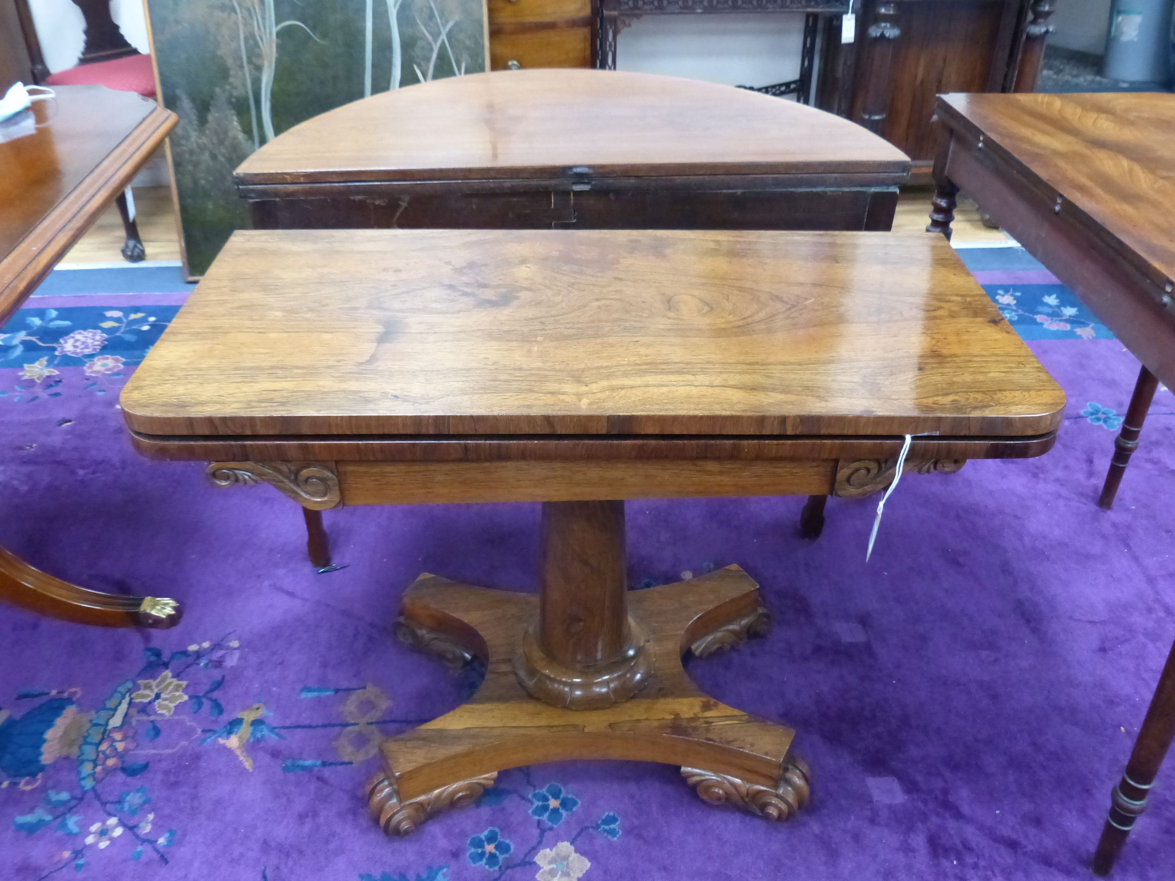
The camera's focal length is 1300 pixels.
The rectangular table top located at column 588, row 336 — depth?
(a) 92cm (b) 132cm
(b) 132cm
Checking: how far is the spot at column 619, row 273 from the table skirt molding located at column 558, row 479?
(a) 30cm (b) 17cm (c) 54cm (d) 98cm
(a) 30cm
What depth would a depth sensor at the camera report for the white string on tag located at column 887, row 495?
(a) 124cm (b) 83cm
(a) 124cm
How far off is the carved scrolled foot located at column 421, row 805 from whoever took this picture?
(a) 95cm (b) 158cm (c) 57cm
(b) 158cm
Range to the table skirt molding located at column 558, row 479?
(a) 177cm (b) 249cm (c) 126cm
(c) 126cm
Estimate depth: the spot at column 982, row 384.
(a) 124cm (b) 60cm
(a) 124cm
